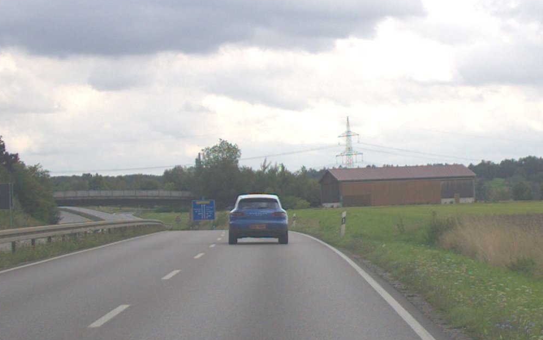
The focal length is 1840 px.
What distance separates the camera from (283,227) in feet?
191

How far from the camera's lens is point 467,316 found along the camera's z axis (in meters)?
21.3

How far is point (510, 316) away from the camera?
2029cm

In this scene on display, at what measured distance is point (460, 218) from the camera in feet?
195

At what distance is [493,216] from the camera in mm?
53976
